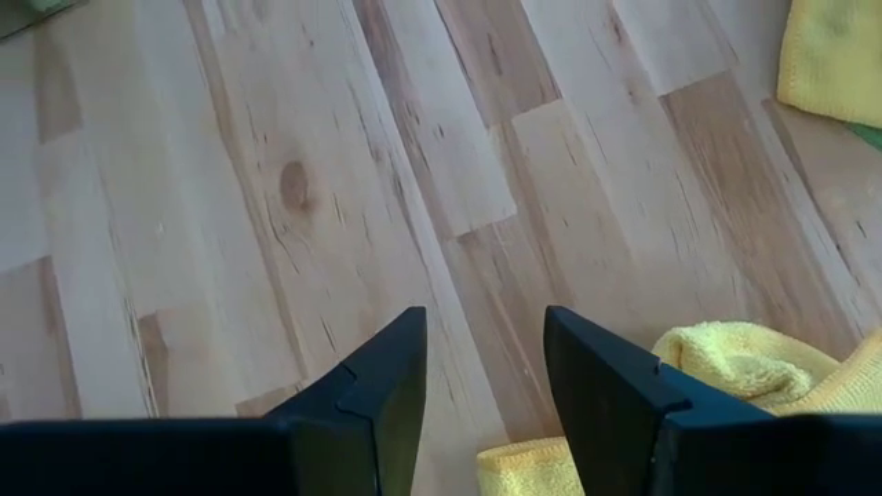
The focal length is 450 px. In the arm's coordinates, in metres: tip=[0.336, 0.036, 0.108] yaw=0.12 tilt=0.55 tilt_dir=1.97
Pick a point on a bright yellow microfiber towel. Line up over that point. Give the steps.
Bright yellow microfiber towel: pixel (742, 357)
Where the gripper would land: (511, 324)
Offset right in the picture ≈ 0.095 m
Offset up in the picture ≈ -0.013 m
Picture right, in the arm's axes = (cos(yaw), sin(yaw)) = (cos(0.12), sin(0.12)) = (0.993, 0.120)
Picture up, in the arm's axes = (-sin(yaw), cos(yaw)) = (-0.120, 0.993)
Move = offset right × picture right + offset up × picture up = 0.095 × (0.993, 0.120) + (-0.013) × (-0.120, 0.993) = (0.096, -0.002) m
New position = tip + move = (0.336, 0.036) + (0.096, -0.002) = (0.432, 0.034) m
Length of the move = √(0.096² + (-0.002)²) = 0.096 m
Lined up before moving (within 0.02 m)? 0.096 ≥ 0.02, so no
